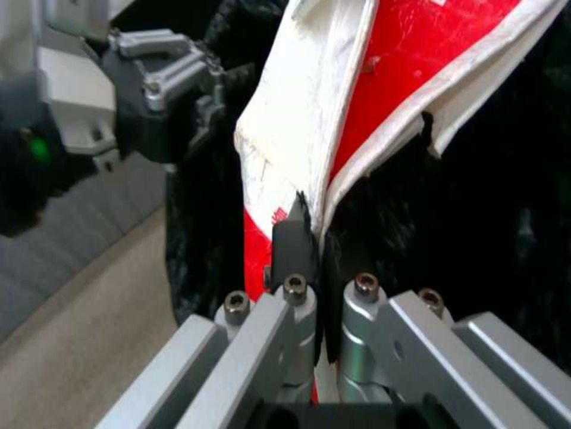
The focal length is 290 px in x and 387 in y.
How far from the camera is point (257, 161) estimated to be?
16.0 cm

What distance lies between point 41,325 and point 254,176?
67.4 centimetres

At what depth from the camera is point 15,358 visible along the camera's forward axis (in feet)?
1.88

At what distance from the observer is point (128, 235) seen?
631 mm

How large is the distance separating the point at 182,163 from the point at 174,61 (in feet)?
0.16

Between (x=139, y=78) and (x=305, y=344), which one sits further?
(x=139, y=78)

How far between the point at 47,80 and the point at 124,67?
3.9 centimetres

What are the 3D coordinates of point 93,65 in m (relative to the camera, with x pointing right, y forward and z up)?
(-0.106, 0.157, 0.062)

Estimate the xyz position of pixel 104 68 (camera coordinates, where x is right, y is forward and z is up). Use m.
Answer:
(-0.104, 0.165, 0.064)

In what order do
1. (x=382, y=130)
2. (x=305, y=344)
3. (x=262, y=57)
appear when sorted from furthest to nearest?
(x=262, y=57)
(x=382, y=130)
(x=305, y=344)

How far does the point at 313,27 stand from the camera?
0.483 ft

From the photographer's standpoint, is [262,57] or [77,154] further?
[262,57]

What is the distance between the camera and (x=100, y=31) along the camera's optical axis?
0.16m

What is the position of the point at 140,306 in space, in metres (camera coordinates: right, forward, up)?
(-0.275, 0.541, -0.128)

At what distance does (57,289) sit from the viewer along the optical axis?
616mm

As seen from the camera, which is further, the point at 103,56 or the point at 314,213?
the point at 103,56

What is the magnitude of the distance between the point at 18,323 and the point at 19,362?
0.07 metres

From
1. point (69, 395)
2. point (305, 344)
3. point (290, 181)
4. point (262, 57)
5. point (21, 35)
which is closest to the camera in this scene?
point (305, 344)

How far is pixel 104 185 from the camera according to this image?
0.55 metres

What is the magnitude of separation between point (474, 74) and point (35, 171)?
21.1 centimetres

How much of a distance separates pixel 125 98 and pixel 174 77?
0.03m

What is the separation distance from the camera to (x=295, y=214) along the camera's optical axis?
0.406 ft

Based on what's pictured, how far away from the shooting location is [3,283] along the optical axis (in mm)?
550
